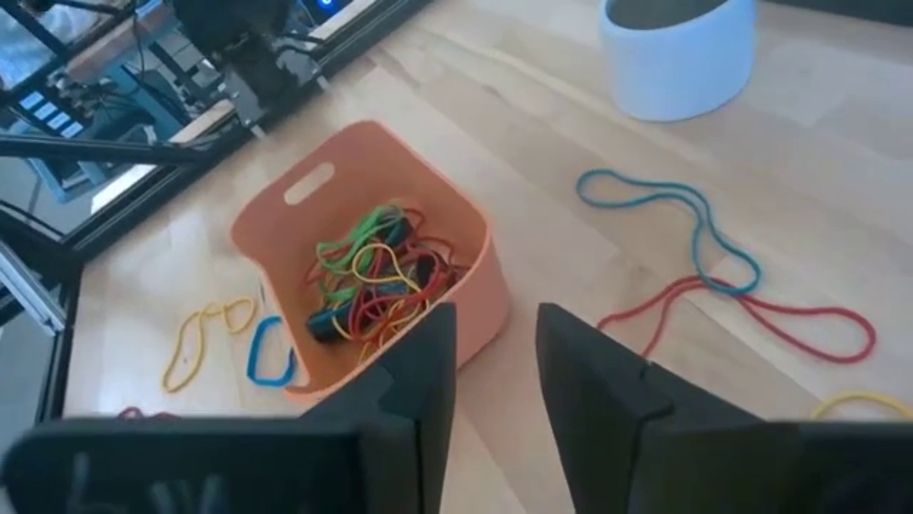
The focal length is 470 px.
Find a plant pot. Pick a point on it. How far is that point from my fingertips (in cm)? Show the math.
Where the fingertips would meet: pixel (499, 335), depth ~ 10.9 cm
Plant pot: pixel (678, 53), depth ~ 29.9 cm
Forward = object depth - fingertip depth = 29.9 - 10.9 = 19.0 cm
Right of the fingertips ~ 13.5 cm
Down from the fingertips ~ -15.0 cm
Total distance = sqrt(forward**2 + right**2 + down**2) = sqrt(19.0**2 + 13.5**2 + (-15.0)**2) = 27.7 cm
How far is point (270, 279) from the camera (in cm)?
34.4
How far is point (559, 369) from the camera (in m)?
0.092
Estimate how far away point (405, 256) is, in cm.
34.4
